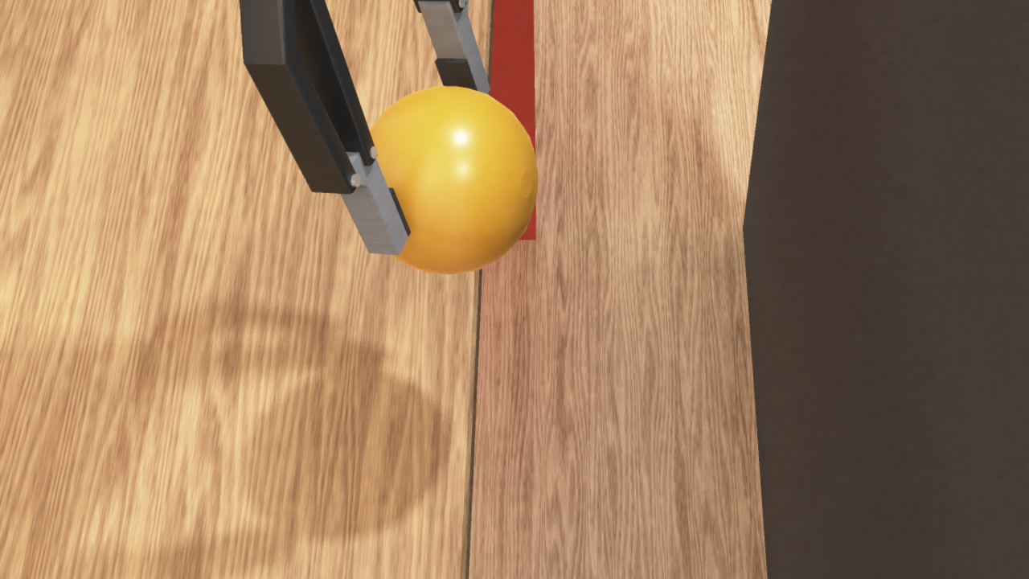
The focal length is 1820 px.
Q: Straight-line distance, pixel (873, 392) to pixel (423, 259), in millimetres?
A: 502mm
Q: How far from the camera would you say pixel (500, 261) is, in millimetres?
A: 1937mm
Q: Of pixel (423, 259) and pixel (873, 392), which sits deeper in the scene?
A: pixel (873, 392)
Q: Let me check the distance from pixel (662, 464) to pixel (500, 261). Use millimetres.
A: 302mm
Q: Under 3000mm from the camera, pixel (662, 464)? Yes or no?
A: yes
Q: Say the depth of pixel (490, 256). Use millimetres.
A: 704mm
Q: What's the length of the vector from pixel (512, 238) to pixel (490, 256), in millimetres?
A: 11mm
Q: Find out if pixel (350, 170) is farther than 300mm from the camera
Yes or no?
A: yes
